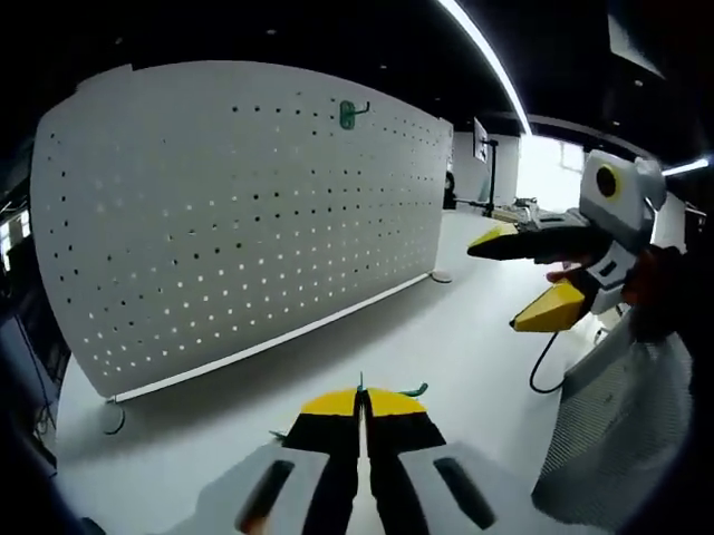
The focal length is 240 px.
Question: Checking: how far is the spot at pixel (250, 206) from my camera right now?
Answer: ~0.234 metres

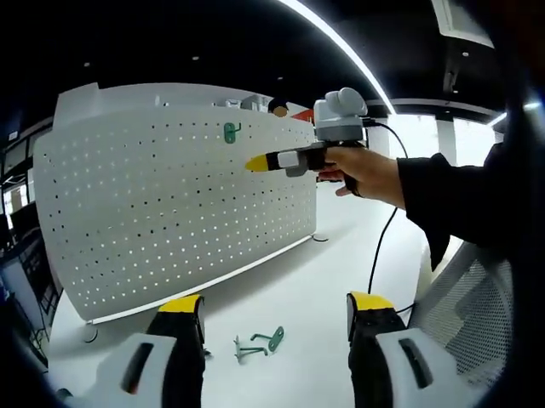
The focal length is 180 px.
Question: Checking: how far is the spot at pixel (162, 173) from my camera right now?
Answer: ~0.262 metres

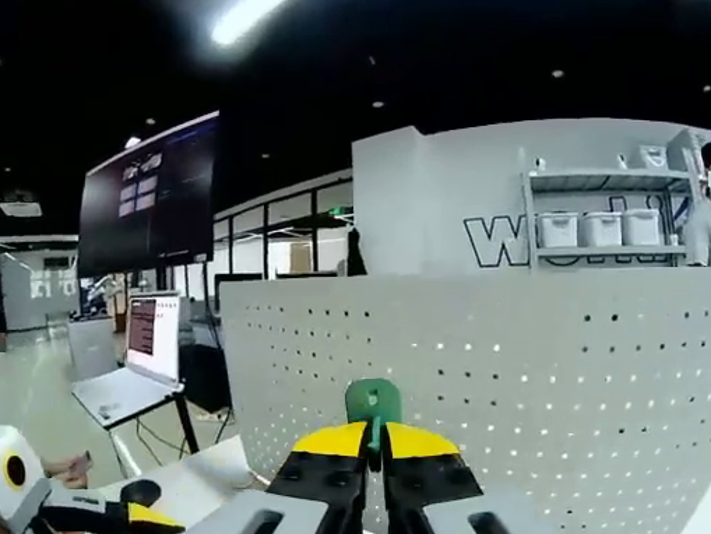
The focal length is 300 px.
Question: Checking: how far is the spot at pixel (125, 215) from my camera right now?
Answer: ~0.602 metres

